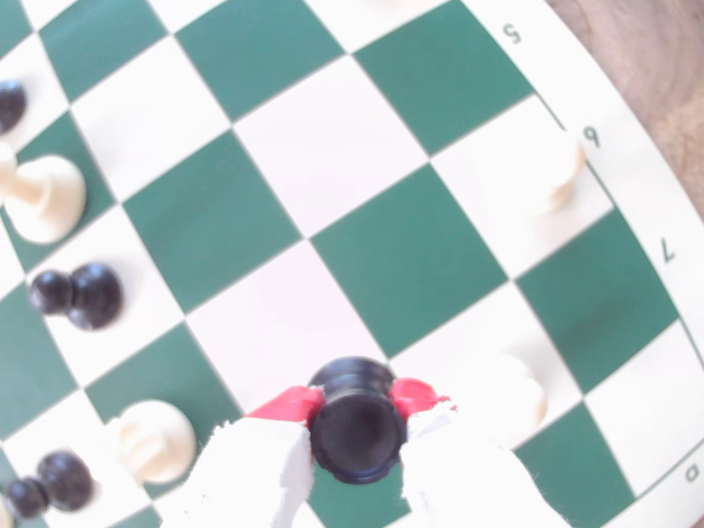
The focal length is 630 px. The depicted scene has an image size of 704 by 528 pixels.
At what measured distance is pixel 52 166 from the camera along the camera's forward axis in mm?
149

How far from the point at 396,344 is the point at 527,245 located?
0.137 ft

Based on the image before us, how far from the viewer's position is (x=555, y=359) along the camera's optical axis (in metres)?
0.15

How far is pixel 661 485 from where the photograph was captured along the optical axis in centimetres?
14.2

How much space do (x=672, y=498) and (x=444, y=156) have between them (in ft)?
0.39

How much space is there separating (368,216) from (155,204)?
0.06m

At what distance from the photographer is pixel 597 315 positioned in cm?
14.9

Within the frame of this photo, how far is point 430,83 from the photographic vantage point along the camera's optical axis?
6.24 inches

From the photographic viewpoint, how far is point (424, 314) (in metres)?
0.15

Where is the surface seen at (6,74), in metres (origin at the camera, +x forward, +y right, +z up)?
(0.166, -0.113, 0.063)

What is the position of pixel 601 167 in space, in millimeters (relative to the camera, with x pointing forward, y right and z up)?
(154, 67, 26)

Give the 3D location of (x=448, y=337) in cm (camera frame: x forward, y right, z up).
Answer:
(15.1, 2.4, -1.8)

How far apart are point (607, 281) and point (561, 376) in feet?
0.09

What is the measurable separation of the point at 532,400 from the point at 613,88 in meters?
0.09

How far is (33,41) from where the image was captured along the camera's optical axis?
0.17 m

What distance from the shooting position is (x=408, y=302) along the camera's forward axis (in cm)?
15.2

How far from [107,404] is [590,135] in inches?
5.88

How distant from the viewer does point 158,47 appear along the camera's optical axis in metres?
0.16
